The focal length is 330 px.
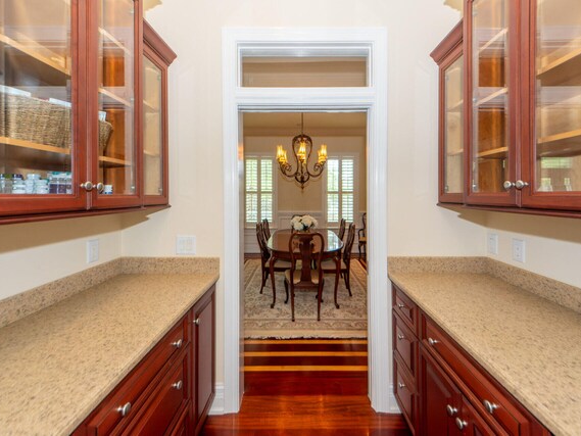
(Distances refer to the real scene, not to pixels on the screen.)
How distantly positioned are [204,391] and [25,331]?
1.03 m

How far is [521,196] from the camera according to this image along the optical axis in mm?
1284

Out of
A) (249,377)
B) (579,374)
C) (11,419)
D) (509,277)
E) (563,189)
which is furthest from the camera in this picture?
(249,377)

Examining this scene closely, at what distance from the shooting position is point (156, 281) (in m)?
1.93

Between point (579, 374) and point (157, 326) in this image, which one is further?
point (157, 326)

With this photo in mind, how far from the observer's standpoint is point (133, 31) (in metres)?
1.58

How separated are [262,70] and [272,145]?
4000mm

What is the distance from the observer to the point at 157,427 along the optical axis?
1244mm

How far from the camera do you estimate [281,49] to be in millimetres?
2138

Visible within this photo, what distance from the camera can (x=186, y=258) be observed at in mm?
2138

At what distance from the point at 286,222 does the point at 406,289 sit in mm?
6053

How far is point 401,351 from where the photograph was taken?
6.47 feet

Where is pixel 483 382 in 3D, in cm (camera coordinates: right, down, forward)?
(62, 53, 109)

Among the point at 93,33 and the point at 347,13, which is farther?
the point at 347,13

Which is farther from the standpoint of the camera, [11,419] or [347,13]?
[347,13]

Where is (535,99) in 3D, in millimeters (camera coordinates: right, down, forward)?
(886, -429, 1225)

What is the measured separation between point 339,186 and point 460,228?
569 cm

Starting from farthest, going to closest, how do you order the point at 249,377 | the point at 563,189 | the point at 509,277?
the point at 249,377, the point at 509,277, the point at 563,189

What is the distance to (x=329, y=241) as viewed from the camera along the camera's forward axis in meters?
4.56

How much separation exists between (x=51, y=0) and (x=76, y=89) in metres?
0.28

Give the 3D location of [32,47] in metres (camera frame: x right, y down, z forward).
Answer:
(-0.80, -0.53, 0.98)

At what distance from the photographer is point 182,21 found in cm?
211

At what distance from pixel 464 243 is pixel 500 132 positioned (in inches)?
38.6
